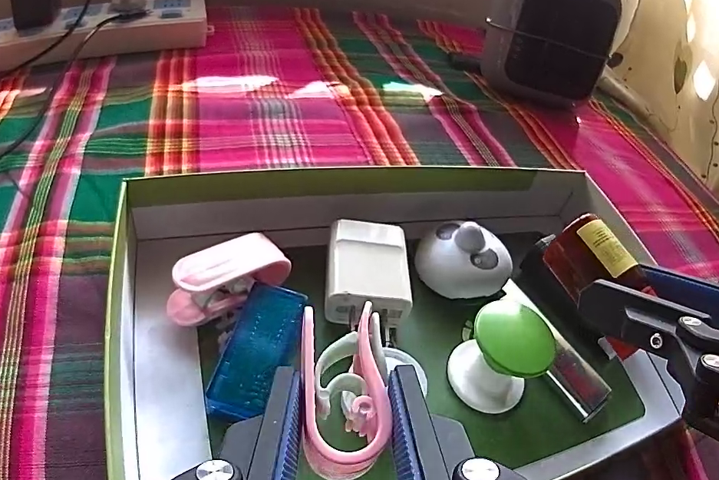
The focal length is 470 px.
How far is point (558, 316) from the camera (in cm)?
20.9
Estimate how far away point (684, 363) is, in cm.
10.8
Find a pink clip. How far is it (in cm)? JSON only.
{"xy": [216, 279], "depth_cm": 16.4}
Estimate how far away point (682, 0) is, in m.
0.450
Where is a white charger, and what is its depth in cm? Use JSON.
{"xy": [369, 261], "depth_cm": 18.9}
